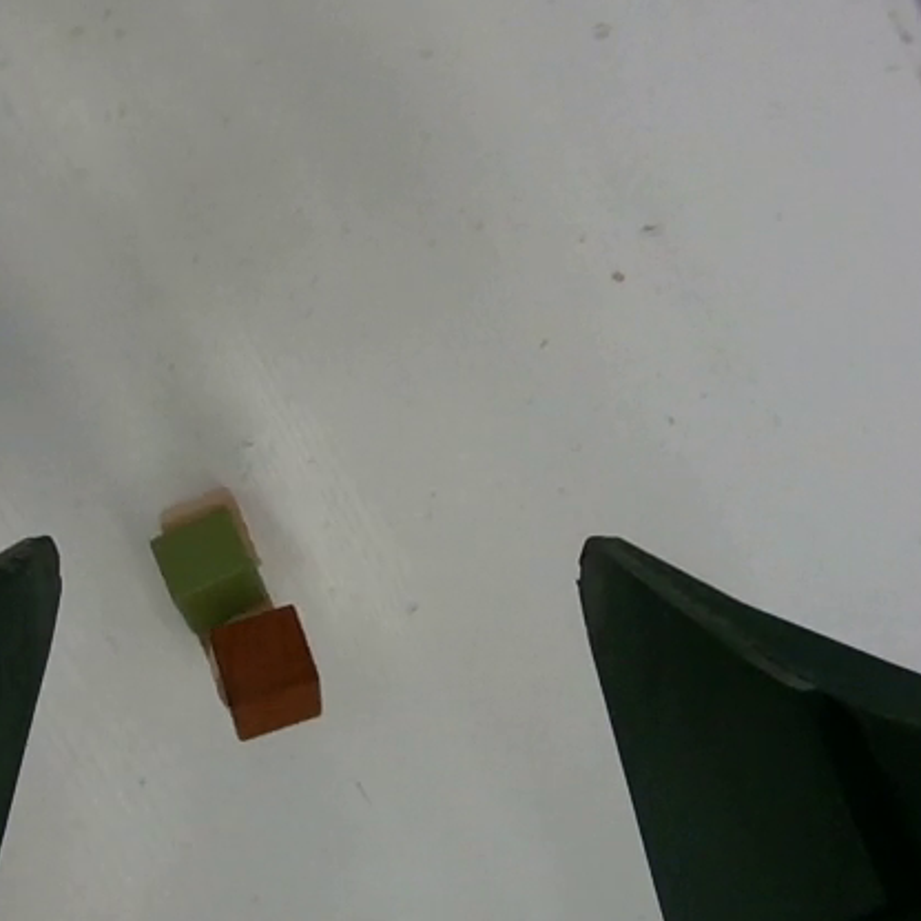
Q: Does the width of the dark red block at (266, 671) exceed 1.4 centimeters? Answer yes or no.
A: Yes
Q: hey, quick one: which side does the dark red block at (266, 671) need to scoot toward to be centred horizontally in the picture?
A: Right
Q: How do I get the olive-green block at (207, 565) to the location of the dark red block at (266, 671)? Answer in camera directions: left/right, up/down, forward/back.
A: Right 2.1 centimeters, down 2.9 centimeters and back 2.0 centimeters
